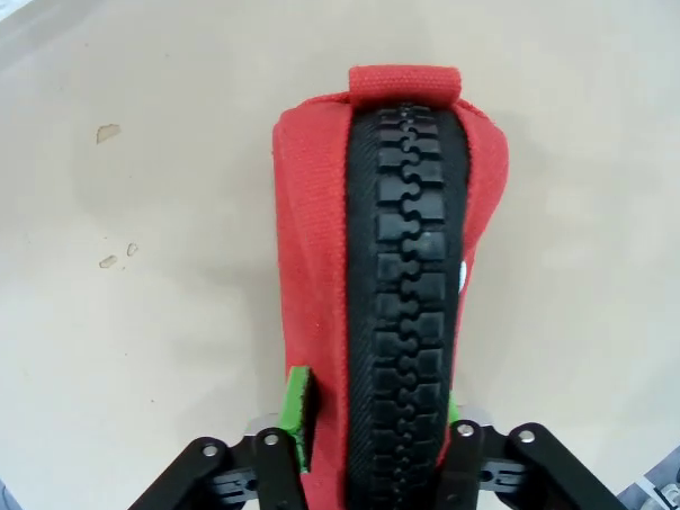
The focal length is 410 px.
* **more remote of the point at column 79, row 315 and the point at column 385, row 223:** The point at column 79, row 315.
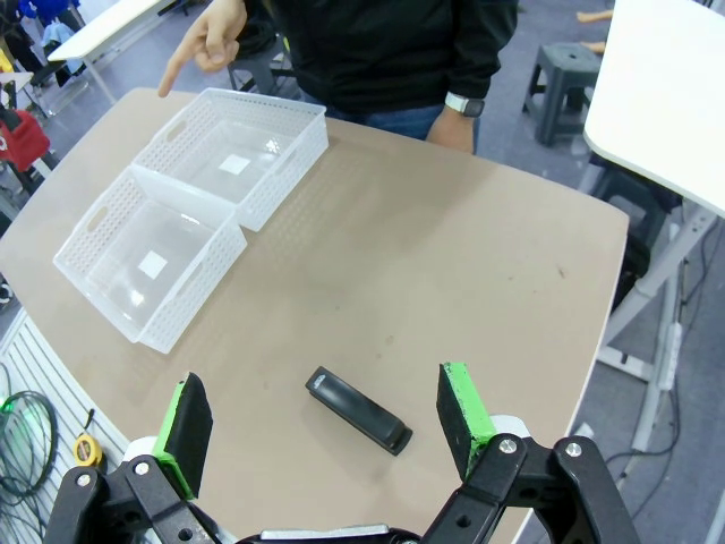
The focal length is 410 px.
* **more remote of the point at column 662, row 385 and the point at column 623, row 67:** The point at column 662, row 385.
